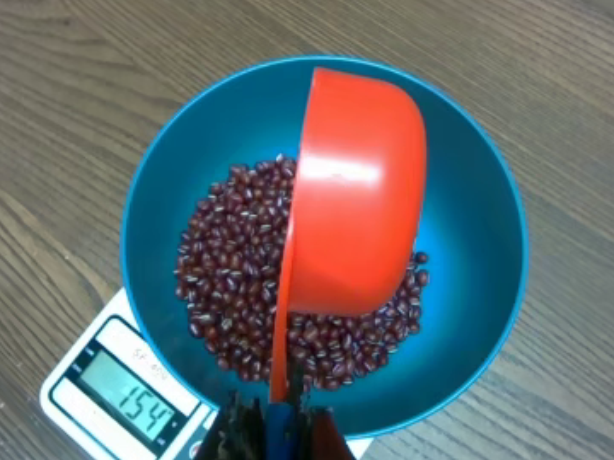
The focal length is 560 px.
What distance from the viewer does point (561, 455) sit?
29.9 cm

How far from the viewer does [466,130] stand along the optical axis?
249mm

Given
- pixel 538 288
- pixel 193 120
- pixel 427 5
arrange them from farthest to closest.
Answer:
pixel 427 5, pixel 538 288, pixel 193 120

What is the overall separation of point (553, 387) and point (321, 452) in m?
0.280

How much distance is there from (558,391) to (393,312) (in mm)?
116

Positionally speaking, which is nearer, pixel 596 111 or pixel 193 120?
pixel 193 120

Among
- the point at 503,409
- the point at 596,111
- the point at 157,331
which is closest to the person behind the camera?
the point at 157,331

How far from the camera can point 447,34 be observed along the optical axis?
0.394 metres

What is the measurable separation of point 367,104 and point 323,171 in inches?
0.90

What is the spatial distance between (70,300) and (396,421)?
0.673ft

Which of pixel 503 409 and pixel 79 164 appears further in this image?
pixel 79 164

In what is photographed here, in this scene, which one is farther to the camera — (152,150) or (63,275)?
(63,275)

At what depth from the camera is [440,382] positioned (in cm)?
22.6

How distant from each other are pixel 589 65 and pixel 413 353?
0.258 meters

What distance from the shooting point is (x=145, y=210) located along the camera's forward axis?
0.797 ft

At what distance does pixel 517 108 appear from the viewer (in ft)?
1.229

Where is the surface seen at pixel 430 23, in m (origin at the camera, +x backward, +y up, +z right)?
(-0.397, 0.148, 0.088)

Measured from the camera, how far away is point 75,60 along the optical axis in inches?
14.78

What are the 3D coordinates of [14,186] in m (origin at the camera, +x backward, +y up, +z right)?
(-0.341, 0.027, -0.184)

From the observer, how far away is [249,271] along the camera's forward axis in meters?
0.266

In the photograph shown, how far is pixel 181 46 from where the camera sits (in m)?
0.382

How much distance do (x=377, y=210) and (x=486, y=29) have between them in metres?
0.319

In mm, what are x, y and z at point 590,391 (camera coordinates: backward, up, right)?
(-311, -90, 159)
